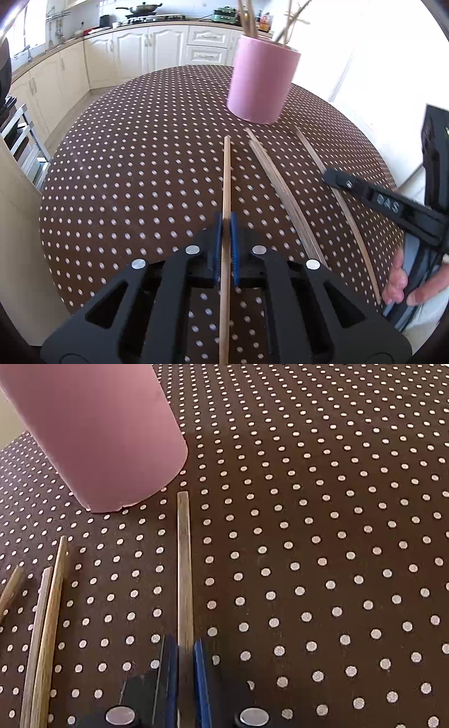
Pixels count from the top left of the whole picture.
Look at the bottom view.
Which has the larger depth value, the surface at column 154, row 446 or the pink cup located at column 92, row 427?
surface at column 154, row 446
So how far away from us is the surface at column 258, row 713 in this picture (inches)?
3.0
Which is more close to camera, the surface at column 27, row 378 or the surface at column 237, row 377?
surface at column 27, row 378
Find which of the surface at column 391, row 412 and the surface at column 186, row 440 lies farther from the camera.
surface at column 186, row 440
